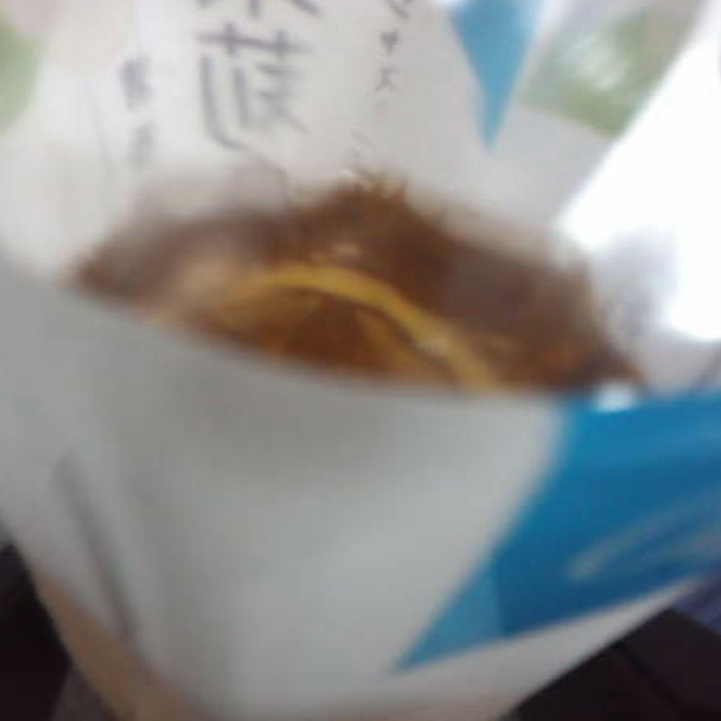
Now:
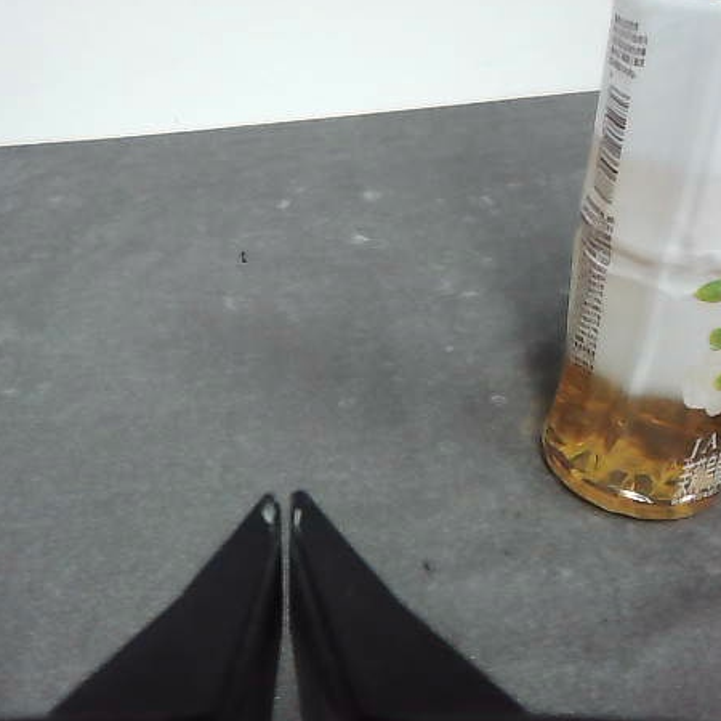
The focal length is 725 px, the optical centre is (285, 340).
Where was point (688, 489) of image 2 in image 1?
out of view
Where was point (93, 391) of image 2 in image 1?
out of view
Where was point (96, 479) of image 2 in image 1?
out of view
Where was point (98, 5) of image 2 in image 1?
out of view
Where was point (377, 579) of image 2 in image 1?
on the gripper
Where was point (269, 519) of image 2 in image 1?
on the gripper
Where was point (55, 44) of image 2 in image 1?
out of view
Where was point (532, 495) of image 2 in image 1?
out of view
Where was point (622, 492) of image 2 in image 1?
out of view
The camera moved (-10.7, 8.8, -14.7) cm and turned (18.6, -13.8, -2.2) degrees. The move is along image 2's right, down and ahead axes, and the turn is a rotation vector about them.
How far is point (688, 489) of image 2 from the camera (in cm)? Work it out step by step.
In image 1: out of view, so can't triangulate
Depth ≈ 25.5 cm
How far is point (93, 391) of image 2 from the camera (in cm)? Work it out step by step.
In image 1: out of view, so can't triangulate
Depth ≈ 35.1 cm
